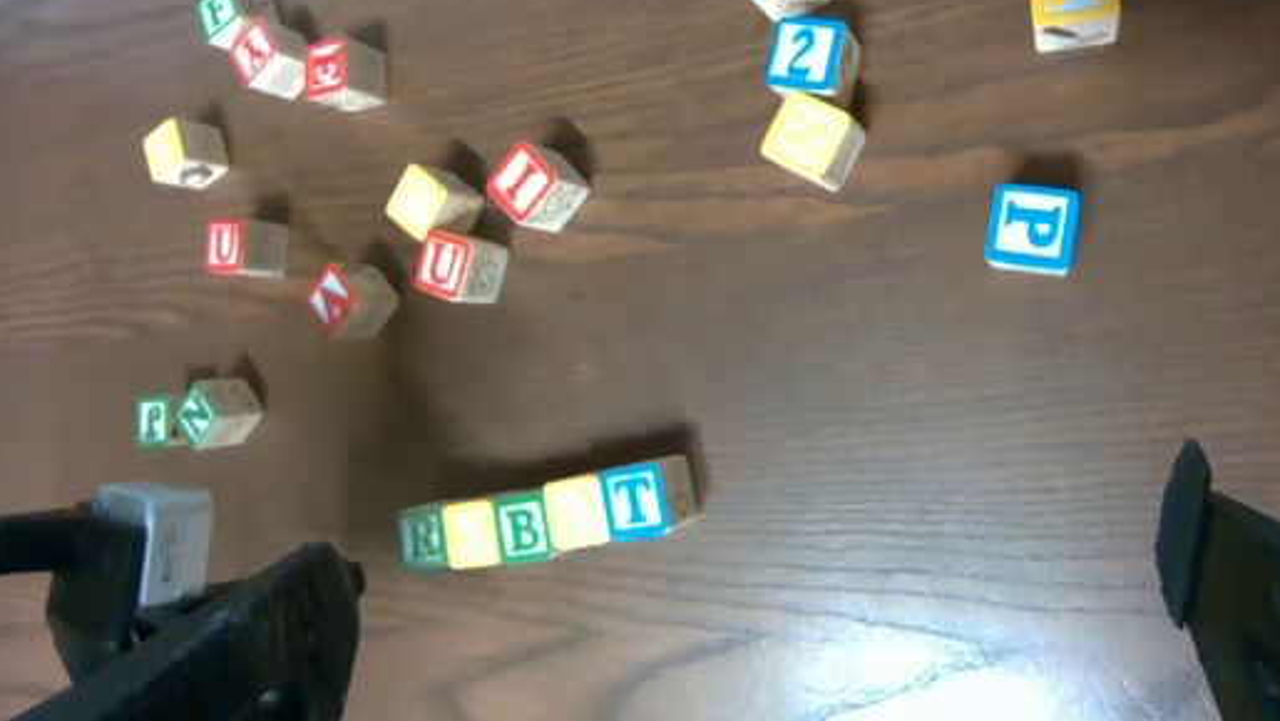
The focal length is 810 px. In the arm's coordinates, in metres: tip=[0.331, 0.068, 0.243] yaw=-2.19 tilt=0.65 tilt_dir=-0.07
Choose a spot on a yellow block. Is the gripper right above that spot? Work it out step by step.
Yellow block: at (577, 508)
Spot straight below the gripper: (971, 444)
Gap right in the picture ≈ -0.167 m
Gap up in the picture ≈ -0.031 m
Picture right, in the arm's axes = (cos(yaw), sin(yaw)) = (cos(-2.19), sin(-2.19)) = (-0.580, -0.814)
Picture up, in the arm's axes = (-sin(yaw), cos(yaw)) = (0.814, -0.580)
Move = gap right × picture right + gap up × picture up = -0.167 × (-0.580, -0.814) + (-0.031) × (0.814, -0.580) = (0.072, 0.154) m
New position = tip + move = (0.331, 0.068) + (0.072, 0.154) = (0.403, 0.222) m
Length of the move = √(0.072² + 0.154²) = 0.170 m
Lined up (within 0.02 m)? 0.170 ≥ 0.02, so no
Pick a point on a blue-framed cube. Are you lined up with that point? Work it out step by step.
Blue-framed cube: at (1030, 244)
Spot straight below the gripper: (971, 444)
Gap right in the picture ≈ 0.027 m
Gap up in the picture ≈ 0.076 m
Picture right, in the arm's axes = (cos(yaw), sin(yaw)) = (cos(-2.19), sin(-2.19)) = (-0.580, -0.814)
Picture up, in the arm's axes = (-sin(yaw), cos(yaw)) = (0.814, -0.580)
Move = gap right × picture right + gap up × picture up = 0.027 × (-0.580, -0.814) + 0.076 × (0.814, -0.580) = (0.046, -0.066) m
New position = tip + move = (0.331, 0.068) + (0.046, -0.066) = (0.377, 0.002) m
Length of the move = √(0.046² + (-0.066)²) = 0.080 m
Lined up (within 0.02 m)? 0.080 ≥ 0.02, so no
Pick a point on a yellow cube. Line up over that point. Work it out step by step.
Yellow cube: at (813, 140)
Spot straight below the gripper: (971, 444)
Gap right in the picture ≈ -0.055 m
Gap up in the picture ≈ 0.124 m
Picture right, in the arm's axes = (cos(yaw), sin(yaw)) = (cos(-2.19), sin(-2.19)) = (-0.580, -0.814)
Picture up, in the arm's axes = (-sin(yaw), cos(yaw)) = (0.814, -0.580)
Move = gap right × picture right + gap up × picture up = -0.055 × (-0.580, -0.814) + 0.124 × (0.814, -0.580) = (0.133, -0.027) m
New position = tip + move = (0.331, 0.068) + (0.133, -0.027) = (0.464, 0.041) m
Length of the move = √(0.133² + (-0.027)²) = 0.136 m
Lined up before the move (within 0.02 m)? 0.136 ≥ 0.02, so no
